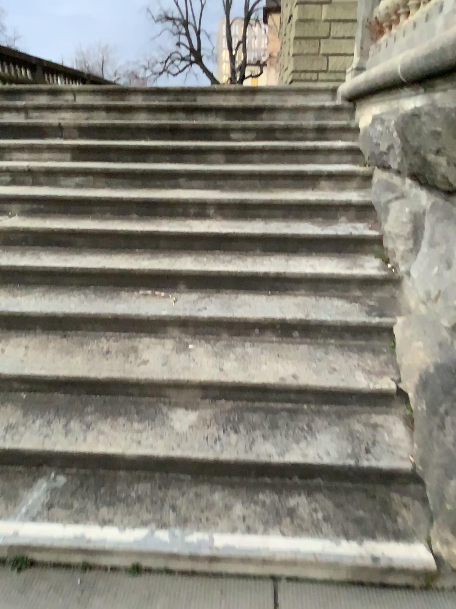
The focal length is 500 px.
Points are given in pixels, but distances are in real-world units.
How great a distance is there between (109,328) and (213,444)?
91 cm

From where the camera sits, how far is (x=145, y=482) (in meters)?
1.96

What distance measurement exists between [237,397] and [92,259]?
127 centimetres

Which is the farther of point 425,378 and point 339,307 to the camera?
point 339,307

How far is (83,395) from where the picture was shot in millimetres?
2254

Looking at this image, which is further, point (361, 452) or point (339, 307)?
point (339, 307)

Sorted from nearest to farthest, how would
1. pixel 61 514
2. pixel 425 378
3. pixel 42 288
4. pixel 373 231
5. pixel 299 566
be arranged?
pixel 299 566 → pixel 61 514 → pixel 425 378 → pixel 42 288 → pixel 373 231

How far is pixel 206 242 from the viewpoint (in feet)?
10.1

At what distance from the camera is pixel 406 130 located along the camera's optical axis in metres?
1.97

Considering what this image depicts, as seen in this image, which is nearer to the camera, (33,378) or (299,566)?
(299,566)

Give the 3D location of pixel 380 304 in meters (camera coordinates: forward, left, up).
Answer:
(2.61, -0.80, -0.03)

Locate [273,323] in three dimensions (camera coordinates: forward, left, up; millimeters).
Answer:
(2539, -233, -130)

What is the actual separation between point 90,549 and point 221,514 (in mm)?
460

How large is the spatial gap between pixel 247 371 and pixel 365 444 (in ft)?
1.94

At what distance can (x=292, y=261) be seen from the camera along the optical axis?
114 inches

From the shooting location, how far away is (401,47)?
324cm

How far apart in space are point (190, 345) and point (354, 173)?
6.35ft

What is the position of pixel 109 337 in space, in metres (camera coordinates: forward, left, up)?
(2.51, 0.59, -0.20)

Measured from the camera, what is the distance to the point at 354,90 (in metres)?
3.59

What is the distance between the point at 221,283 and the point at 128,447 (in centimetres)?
113

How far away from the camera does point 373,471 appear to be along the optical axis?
6.23 feet

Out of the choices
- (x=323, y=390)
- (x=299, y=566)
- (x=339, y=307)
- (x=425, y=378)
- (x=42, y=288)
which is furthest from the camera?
(x=42, y=288)

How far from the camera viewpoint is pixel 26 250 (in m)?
3.02
